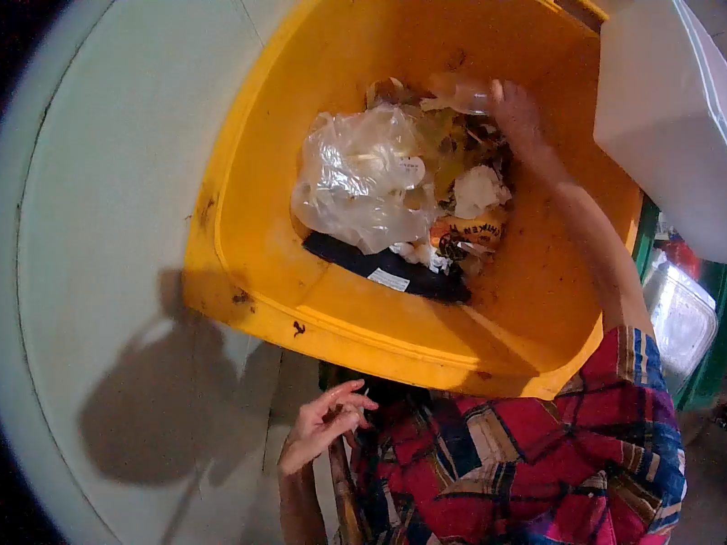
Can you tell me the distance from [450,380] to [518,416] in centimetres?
10.3

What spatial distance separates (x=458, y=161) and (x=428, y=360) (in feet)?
1.81

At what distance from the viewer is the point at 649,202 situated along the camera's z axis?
254 mm

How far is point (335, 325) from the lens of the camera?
0.973 ft

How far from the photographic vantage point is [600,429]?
12.6cm

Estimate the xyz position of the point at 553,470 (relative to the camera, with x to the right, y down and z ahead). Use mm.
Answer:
(132, 147, 131)

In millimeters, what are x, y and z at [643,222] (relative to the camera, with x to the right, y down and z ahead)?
(425, -80, 263)

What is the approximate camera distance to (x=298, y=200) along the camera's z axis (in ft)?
1.67

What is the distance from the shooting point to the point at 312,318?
29.7 cm

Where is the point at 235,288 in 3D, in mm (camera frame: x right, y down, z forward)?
(-143, 17, 289)

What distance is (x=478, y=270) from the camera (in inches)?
27.22

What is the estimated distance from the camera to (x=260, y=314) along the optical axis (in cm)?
29.6

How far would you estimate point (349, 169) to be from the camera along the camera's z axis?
1.511 feet

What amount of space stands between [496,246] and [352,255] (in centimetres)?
36.3

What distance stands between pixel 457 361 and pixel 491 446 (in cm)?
11.8

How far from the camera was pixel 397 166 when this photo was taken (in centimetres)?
48.1
